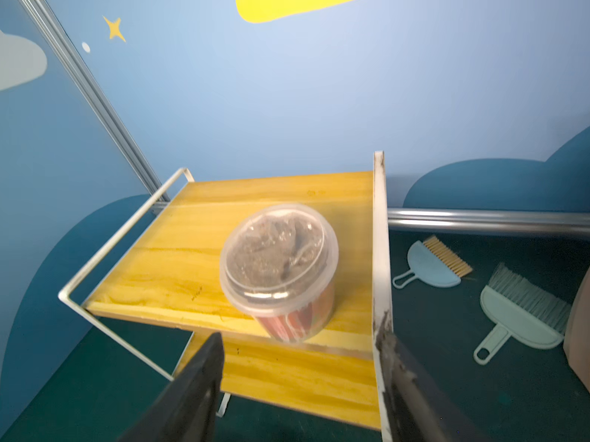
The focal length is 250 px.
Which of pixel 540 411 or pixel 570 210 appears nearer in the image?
pixel 540 411

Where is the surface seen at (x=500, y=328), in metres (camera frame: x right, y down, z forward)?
(0.366, 0.177, 0.455)

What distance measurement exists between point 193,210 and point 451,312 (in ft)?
1.660

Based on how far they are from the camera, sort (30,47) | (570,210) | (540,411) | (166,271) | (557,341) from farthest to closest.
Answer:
1. (30,47)
2. (570,210)
3. (557,341)
4. (540,411)
5. (166,271)

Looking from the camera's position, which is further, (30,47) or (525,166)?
(30,47)

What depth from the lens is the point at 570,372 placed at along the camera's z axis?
399 mm

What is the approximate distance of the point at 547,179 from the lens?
0.458 metres

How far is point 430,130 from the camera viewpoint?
46.5cm

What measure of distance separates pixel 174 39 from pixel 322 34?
1.035 ft

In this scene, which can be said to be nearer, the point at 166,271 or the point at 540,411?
the point at 166,271

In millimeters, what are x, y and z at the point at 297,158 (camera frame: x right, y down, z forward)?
(6, -143, 602)

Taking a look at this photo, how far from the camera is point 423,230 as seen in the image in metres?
0.621

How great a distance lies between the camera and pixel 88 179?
67.1cm

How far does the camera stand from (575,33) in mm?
325

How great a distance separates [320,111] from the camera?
20.13 inches

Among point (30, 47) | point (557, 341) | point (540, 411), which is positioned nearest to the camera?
point (540, 411)

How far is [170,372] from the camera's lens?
548 millimetres

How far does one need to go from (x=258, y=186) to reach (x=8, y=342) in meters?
0.663

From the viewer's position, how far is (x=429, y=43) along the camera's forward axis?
38.2 cm

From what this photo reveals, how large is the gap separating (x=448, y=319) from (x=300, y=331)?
45.0cm

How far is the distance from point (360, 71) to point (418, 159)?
0.203m

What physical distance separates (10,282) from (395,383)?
79.7 centimetres

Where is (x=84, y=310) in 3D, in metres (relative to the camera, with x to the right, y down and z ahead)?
(-0.211, 0.083, 0.257)
